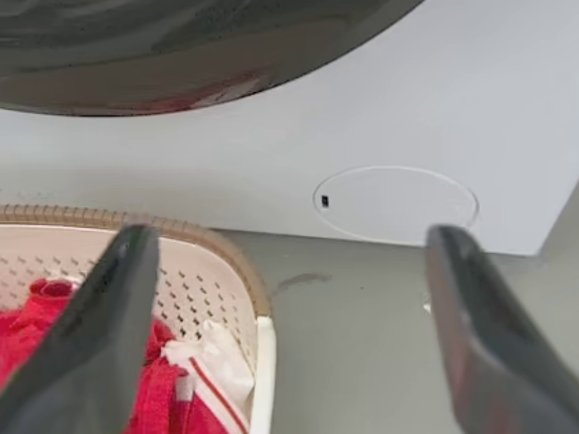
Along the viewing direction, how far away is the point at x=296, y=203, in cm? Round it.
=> approx. 50 centimeters
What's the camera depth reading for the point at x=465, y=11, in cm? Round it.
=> approx. 32 centimeters
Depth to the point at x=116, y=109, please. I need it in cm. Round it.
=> approx. 35 centimeters
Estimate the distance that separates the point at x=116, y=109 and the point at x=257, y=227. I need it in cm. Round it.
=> approx. 20 centimeters
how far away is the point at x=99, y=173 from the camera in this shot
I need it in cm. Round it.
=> approx. 50 centimeters
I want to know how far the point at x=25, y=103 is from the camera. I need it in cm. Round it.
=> approx. 36 centimeters
